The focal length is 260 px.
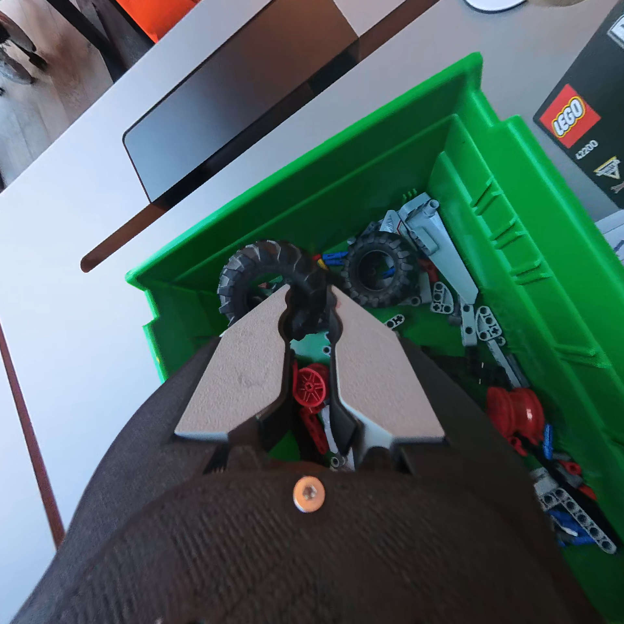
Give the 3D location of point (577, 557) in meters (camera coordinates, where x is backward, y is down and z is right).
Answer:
(-0.167, 0.156, 0.169)

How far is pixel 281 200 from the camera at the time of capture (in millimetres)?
149

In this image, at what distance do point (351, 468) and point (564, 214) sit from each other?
0.206m

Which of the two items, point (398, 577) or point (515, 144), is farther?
point (515, 144)

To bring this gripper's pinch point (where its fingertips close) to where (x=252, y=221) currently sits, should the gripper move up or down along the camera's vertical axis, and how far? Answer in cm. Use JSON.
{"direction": "up", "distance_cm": 3.9}

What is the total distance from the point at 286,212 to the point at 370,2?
232mm

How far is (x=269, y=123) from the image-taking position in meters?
0.254

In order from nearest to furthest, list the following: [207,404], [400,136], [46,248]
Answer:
[207,404] → [400,136] → [46,248]

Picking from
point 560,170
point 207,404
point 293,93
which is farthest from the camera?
point 293,93

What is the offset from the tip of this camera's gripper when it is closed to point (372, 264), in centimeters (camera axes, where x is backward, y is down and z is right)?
(-6.1, -2.4, 5.0)

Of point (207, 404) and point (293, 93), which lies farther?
point (293, 93)

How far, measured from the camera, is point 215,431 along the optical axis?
0.212 feet

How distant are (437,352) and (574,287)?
0.321ft

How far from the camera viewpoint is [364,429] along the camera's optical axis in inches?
2.63

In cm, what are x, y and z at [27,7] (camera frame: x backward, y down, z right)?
(-151.8, -176.3, -165.2)

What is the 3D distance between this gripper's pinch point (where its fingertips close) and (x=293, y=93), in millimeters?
214

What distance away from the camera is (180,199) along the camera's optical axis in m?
0.287

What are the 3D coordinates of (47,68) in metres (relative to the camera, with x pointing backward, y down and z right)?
(-1.456, -1.354, -1.470)

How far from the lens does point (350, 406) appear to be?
7.1 cm

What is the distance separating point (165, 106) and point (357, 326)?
342mm

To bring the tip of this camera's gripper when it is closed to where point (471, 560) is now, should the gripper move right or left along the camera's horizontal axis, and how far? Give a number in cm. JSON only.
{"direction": "right", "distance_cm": 2.6}

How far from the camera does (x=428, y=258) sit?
20.0 centimetres

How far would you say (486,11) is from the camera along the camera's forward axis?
205 mm

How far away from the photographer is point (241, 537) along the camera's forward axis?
45 millimetres

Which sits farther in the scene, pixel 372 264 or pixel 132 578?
pixel 372 264

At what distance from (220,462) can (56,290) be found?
1.273 ft

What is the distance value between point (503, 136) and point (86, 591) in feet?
0.604
